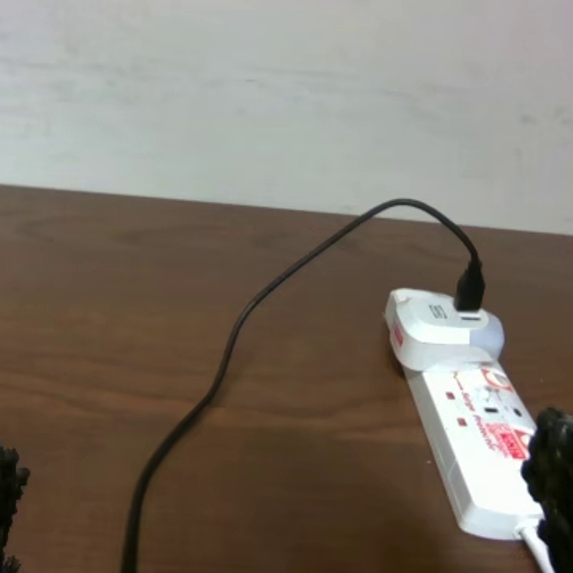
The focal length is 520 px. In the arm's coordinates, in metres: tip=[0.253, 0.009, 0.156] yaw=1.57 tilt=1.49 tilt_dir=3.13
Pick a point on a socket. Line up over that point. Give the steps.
Socket: at (473, 430)
Going straight down, the gripper lands: below the picture
Offset right in the picture ~ 0.141 m
Offset up in the picture ~ 0.154 m
Picture right, in the arm's axes = (cos(yaw), sin(yaw)) = (cos(1.57), sin(1.57)) = (0.001, 1.000)
Picture up, in the arm's axes = (-sin(yaw), cos(yaw)) = (-1.000, 0.001)
Move = offset right * picture right + offset up * picture up = 0.141 * (0.001, 1.000) + 0.154 * (-1.000, 0.001) = (-0.154, 0.141) m
Goal = tip + move = (0.253, 0.009) + (-0.154, 0.141) = (0.099, 0.150) m
Distance to move = sqrt((-0.154)**2 + 0.141**2) = 0.209 m
Lined up already (within 0.02 m)? 0.209 >= 0.02, so no
